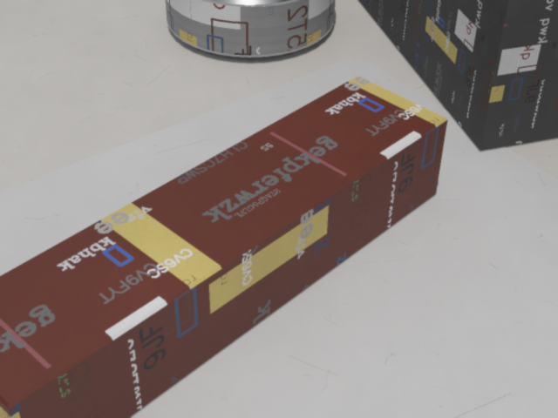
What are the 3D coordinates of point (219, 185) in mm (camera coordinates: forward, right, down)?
(294, -20, -8)

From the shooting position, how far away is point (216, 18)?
16.28 inches

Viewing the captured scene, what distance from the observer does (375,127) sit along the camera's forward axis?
322 mm

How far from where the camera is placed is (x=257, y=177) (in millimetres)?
298

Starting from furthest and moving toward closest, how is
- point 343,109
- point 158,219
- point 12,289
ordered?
point 343,109, point 158,219, point 12,289

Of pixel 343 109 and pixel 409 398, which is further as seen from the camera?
pixel 343 109

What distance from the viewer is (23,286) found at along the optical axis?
0.842ft

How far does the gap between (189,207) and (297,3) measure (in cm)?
16.3

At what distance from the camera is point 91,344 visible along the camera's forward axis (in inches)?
9.44

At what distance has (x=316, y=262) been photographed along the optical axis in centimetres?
30.5

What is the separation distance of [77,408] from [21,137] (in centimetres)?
16.6

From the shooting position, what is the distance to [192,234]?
10.83 inches

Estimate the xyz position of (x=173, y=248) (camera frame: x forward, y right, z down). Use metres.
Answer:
(0.270, -0.032, 0.012)

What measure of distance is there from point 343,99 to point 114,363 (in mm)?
140

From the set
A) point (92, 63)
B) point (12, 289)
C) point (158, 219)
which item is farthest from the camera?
point (92, 63)

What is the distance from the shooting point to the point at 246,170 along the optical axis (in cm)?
30.1

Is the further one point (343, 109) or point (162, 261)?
point (343, 109)

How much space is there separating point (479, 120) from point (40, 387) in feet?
0.706

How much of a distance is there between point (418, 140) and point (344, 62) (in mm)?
121

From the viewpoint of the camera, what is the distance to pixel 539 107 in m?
0.367

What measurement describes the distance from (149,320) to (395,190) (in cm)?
11.3

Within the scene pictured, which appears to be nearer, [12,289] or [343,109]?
[12,289]

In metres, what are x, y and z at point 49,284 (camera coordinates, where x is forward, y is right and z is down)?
(0.257, -0.066, 0.022)
